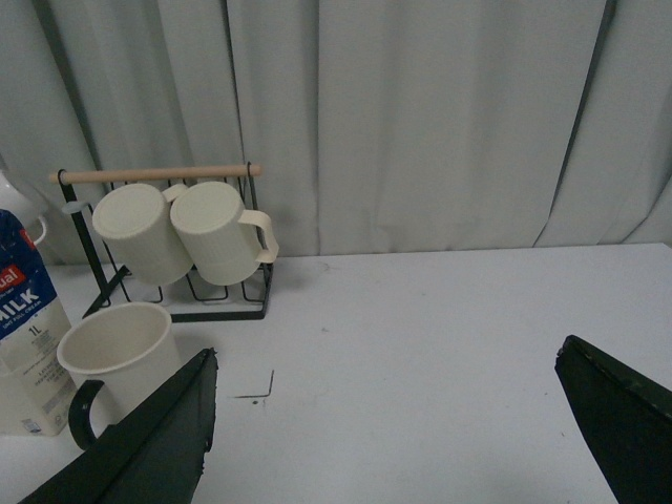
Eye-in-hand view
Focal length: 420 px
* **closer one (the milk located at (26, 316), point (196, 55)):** the milk located at (26, 316)
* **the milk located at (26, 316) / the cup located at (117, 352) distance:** 0.094 metres
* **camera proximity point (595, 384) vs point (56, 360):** point (595, 384)
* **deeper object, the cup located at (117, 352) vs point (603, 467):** the cup located at (117, 352)
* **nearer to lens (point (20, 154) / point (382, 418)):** point (382, 418)
